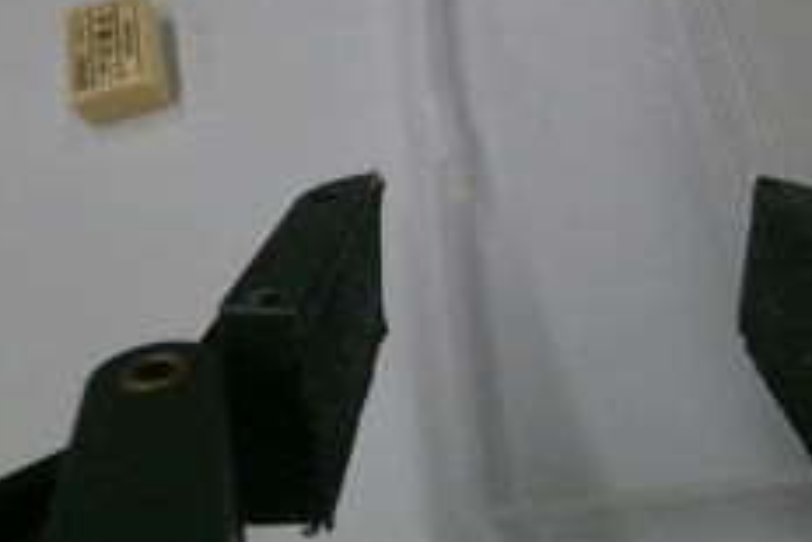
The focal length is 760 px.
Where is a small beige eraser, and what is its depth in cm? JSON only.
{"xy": [117, 54], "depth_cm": 19.9}
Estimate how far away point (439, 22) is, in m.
0.213
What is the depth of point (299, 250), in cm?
8.1
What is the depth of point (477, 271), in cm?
17.8
